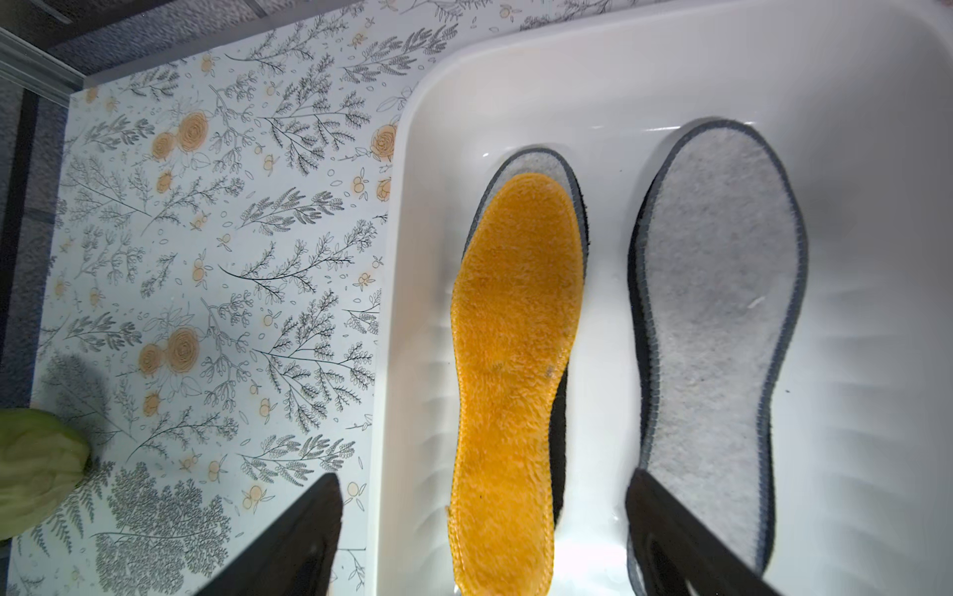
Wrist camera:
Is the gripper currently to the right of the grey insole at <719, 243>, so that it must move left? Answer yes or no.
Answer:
no
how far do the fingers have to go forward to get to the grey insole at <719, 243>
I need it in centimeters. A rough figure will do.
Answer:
12 cm
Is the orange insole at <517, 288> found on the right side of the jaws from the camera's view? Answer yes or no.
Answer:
yes
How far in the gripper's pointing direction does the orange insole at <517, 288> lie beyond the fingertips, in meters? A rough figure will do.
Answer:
0.12 m
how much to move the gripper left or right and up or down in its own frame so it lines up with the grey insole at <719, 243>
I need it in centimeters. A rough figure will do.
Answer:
right 13 cm, up 3 cm
